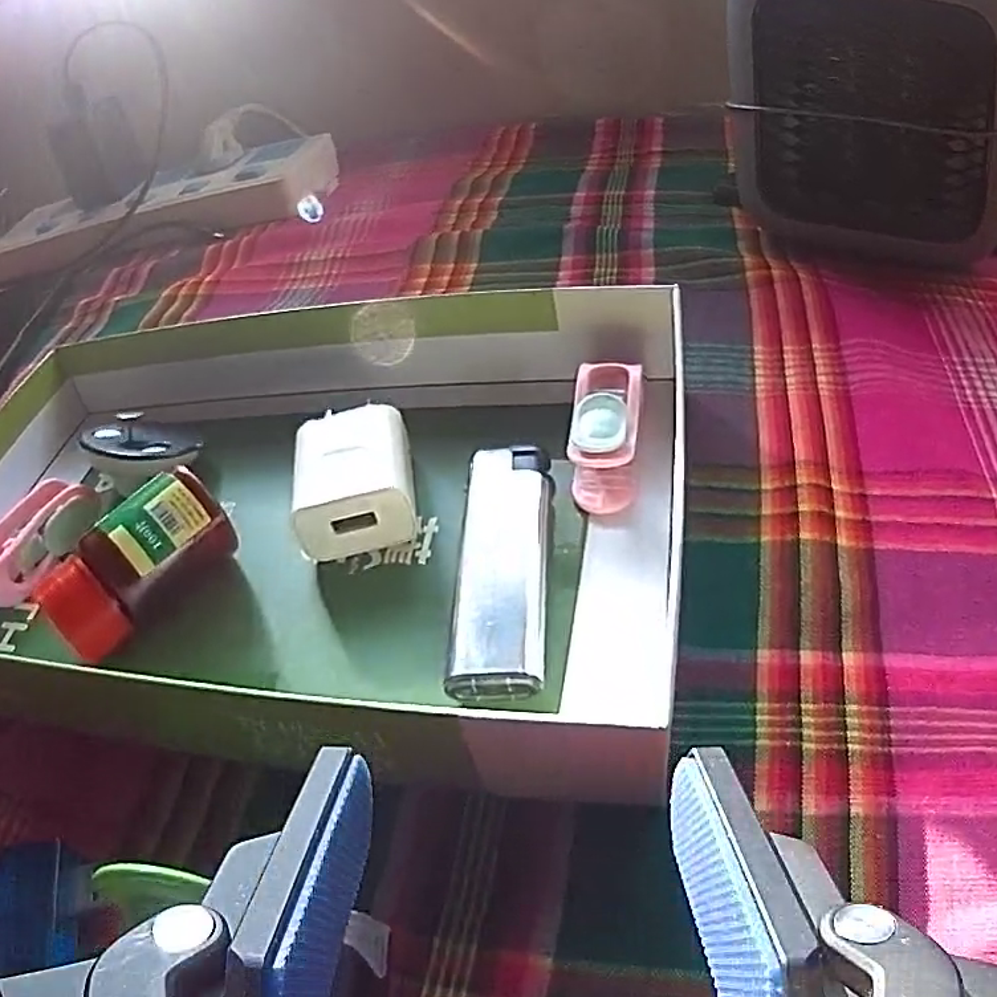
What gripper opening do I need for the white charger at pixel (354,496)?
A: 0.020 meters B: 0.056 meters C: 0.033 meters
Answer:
C
